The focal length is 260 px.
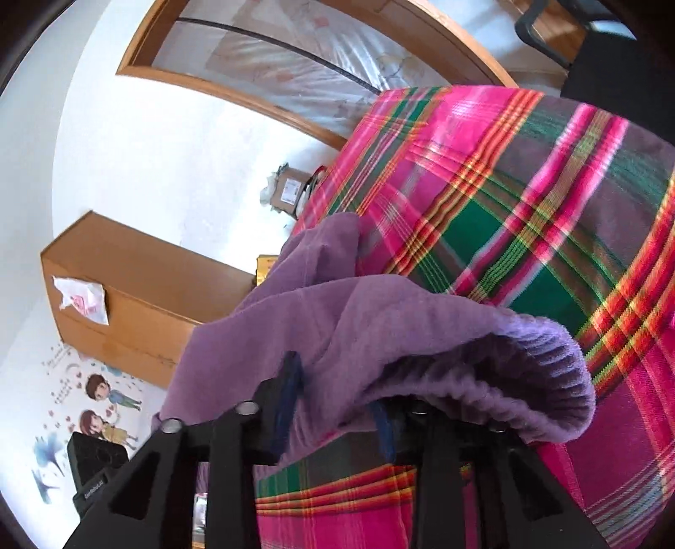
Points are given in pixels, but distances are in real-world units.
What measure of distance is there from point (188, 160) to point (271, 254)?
2.592 feet

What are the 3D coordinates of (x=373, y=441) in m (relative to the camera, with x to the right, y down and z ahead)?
(0.026, 0.107, 0.161)

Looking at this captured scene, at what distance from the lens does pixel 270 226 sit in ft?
4.886

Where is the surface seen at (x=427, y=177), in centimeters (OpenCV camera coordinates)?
(8.0, -10.1, 20.7)

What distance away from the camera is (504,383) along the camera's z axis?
0.087 meters

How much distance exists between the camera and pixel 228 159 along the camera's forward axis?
1198 mm

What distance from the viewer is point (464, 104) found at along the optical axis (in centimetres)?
17.9

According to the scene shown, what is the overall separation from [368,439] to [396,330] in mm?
119

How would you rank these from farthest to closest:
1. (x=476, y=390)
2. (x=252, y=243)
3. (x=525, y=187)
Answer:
(x=252, y=243)
(x=525, y=187)
(x=476, y=390)

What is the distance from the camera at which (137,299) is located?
3.310 ft

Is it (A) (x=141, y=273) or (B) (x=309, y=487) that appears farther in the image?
(A) (x=141, y=273)

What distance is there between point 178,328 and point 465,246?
4.458ft

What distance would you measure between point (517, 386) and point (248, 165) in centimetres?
147.1

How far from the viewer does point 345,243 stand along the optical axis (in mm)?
267

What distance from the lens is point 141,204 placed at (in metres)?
1.231

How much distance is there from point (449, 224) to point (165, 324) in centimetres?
136.8

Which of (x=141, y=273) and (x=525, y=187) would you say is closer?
(x=525, y=187)

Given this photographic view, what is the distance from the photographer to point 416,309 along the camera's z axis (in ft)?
0.299

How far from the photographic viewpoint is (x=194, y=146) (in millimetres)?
1107

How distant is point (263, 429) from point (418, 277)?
0.149m

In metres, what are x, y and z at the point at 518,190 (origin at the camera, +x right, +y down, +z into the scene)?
(0.108, -0.059, 0.119)

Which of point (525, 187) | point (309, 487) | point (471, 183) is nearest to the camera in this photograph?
point (525, 187)
